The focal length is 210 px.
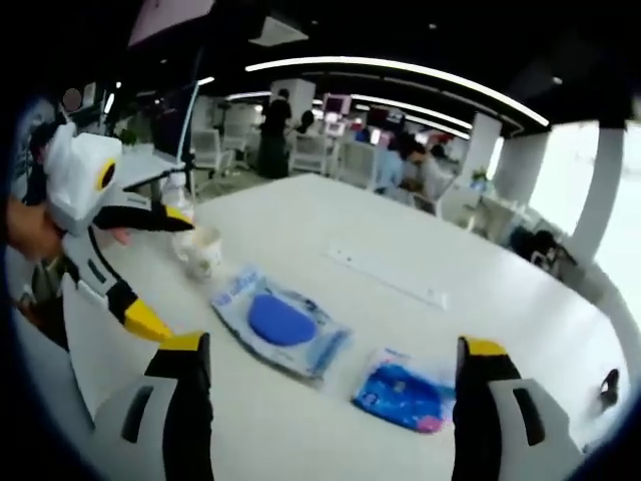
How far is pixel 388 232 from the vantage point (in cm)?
64.1

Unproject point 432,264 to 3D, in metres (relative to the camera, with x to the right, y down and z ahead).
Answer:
(0.275, 0.054, 0.529)

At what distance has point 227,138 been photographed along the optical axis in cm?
318.8

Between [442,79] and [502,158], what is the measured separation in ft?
8.63

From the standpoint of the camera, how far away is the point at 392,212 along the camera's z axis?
802 millimetres

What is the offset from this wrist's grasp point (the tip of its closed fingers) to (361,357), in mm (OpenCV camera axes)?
(33, 110, 149)

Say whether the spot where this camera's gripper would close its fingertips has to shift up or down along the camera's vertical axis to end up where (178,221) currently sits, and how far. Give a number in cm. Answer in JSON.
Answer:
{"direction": "up", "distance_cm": 8.2}

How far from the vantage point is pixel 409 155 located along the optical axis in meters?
1.97

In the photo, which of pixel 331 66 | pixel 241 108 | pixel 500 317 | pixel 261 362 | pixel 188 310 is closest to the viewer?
pixel 261 362

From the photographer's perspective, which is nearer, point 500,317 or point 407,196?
point 500,317

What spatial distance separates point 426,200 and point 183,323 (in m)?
2.17

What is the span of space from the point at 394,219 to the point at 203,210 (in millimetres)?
646

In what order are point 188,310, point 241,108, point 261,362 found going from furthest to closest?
point 241,108
point 188,310
point 261,362

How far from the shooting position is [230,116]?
161.11 inches

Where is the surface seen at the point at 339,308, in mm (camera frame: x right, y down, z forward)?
(15, 110, 355)

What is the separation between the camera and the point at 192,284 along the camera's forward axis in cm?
32.8

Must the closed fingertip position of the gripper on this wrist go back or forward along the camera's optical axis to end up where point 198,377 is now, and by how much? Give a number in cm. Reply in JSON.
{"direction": "back", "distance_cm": 6.8}

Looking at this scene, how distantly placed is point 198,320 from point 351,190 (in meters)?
0.83

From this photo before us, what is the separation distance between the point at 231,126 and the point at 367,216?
4.04 meters

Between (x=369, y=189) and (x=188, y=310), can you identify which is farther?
(x=369, y=189)

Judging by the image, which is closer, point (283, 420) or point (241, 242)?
point (283, 420)

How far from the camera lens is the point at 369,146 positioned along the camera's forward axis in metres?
1.85

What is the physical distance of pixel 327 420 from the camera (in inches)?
7.43

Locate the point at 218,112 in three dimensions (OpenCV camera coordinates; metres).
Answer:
(-2.905, -3.416, 4.181)

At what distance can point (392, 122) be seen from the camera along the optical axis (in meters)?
2.74

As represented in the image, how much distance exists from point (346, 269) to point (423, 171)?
191.6 cm

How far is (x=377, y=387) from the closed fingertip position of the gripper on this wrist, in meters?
0.17
